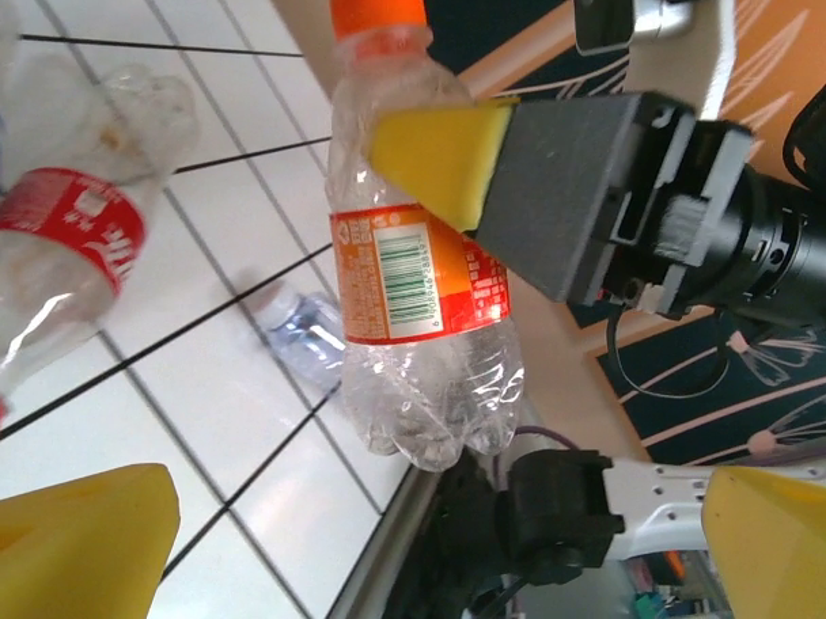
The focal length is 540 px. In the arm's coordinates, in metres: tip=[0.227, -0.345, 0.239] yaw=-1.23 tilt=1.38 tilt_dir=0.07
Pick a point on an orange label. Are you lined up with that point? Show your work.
Orange label: pixel (415, 280)
Spot straight below the gripper: left of the image
Error right in the image ≈ 0.010 m
Error up in the image ≈ 0.074 m
Image right, in the arm's axes = (cos(yaw), sin(yaw)) = (cos(-1.23), sin(-1.23)) = (0.334, -0.942)
Image up, in the arm's axes = (-sin(yaw), cos(yaw)) = (0.942, 0.334)
Move = error right · image right + error up · image up = 0.010 · (0.334, -0.942) + 0.074 · (0.942, 0.334) = (0.073, 0.015) m
New position = tip + move = (0.227, -0.345) + (0.073, 0.015) = (0.300, -0.330) m
Distance to move = √(0.073² + 0.015²) = 0.075 m
Lined up (within 0.02 m)? 0.075 ≥ 0.02, so no
